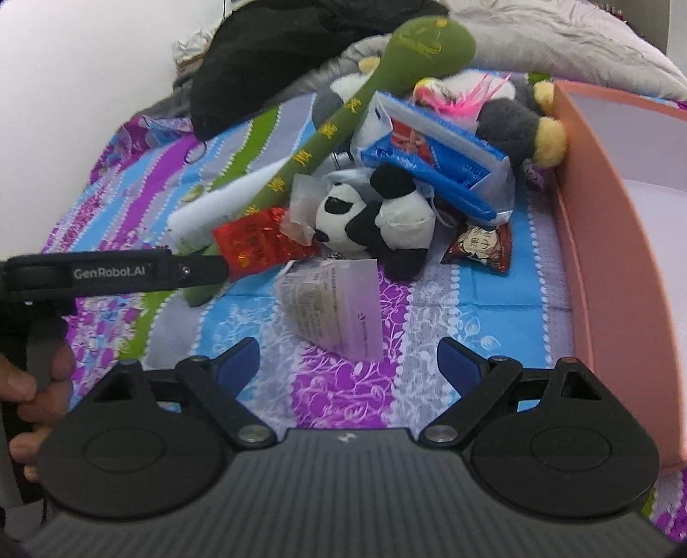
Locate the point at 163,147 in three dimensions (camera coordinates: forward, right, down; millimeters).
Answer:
(595, -414, -264)

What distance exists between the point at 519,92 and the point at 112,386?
1.345 feet

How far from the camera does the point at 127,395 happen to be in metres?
0.070

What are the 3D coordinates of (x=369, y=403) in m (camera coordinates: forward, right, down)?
(0.217, 0.015, 0.101)

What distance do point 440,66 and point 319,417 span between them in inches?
13.64

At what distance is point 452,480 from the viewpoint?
0.139 feet

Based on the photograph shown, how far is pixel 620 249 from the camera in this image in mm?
140

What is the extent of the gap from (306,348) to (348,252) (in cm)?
9.2

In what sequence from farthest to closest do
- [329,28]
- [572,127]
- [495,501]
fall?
[329,28] → [572,127] → [495,501]

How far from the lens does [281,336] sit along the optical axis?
26.4 cm

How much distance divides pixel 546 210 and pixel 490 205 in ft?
0.284

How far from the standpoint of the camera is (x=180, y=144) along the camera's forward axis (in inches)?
22.52

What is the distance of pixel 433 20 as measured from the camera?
28.2 cm

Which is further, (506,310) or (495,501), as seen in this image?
(506,310)

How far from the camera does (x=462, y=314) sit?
0.244 m

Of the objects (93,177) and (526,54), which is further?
(93,177)

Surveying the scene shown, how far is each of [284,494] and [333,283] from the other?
0.624ft

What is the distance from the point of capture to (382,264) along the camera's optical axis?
0.962 ft

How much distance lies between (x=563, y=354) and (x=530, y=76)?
1.588ft

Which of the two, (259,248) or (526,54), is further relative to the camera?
(526,54)

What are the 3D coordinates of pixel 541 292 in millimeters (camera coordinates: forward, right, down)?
(236, 164, 24)

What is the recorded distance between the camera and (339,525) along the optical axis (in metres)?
0.035

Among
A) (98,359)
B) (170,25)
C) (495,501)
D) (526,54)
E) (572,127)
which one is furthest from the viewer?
(170,25)
